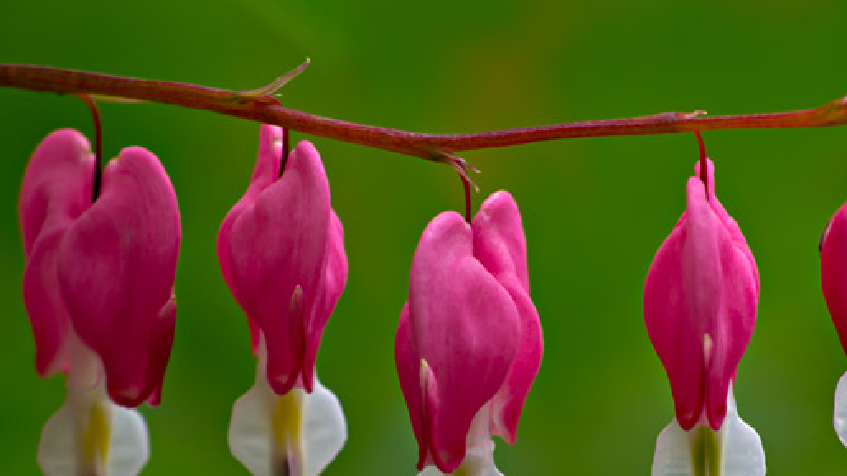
Need depth of the bleeding heart flower at (98, 312) from the camera. [cm]
Answer: 11.7 centimetres
Find the depth of the white protruding tip at (709, 473). [cm]
Answer: 12.3 centimetres
Camera distance of the pink petal at (701, 305)? [cm]
Answer: 12.0 centimetres
Tell me how far into the scene pixel (249, 282) sits, measured from the camera. [cm]
Answer: 11.8 centimetres
Please report the distance between the lens and pixel (94, 430). [cm]
Answer: 12.3 centimetres
